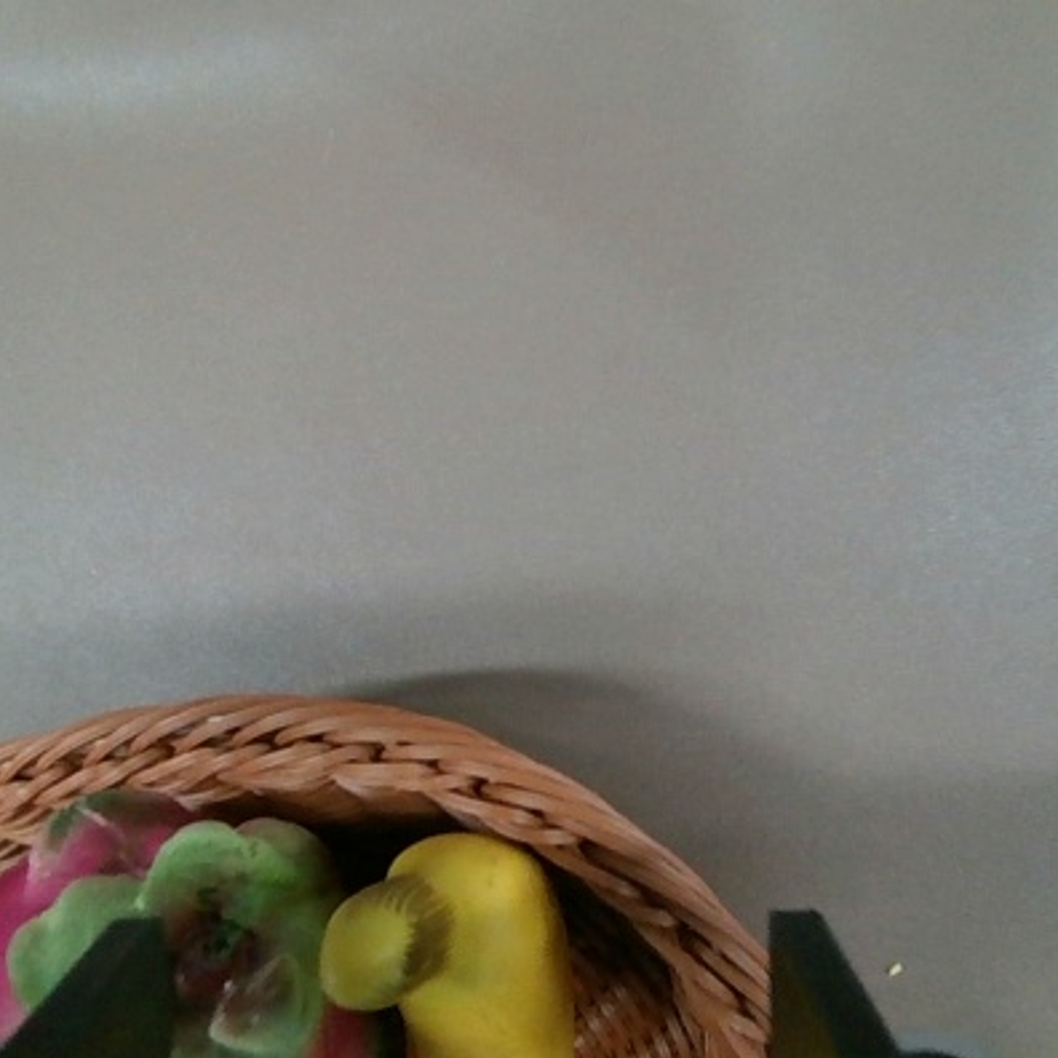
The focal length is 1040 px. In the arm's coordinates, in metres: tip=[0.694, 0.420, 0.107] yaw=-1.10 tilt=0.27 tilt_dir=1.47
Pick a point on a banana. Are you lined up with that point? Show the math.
Banana: pixel (458, 941)
Where the gripper would land: (525, 873)
Offset right in the image: about -0.010 m
Offset up in the image: about -0.011 m
Image right, in the arm's axes = (cos(yaw), sin(yaw)) = (cos(-1.10), sin(-1.10)) = (0.454, -0.891)
Image up, in the arm's axes = (-sin(yaw), cos(yaw)) = (0.891, 0.454)
Move = offset right * image right + offset up * image up = -0.010 * (0.454, -0.891) + (-0.011) * (0.891, 0.454) = (-0.014, 0.004) m
Goal = tip + move = (0.694, 0.420) + (-0.014, 0.004) = (0.680, 0.424) m
Distance to move = sqrt((-0.014)^2 + 0.004^2) = 0.015 m
Lined up (within 0.02 m)? 0.015 < 0.02, so yes
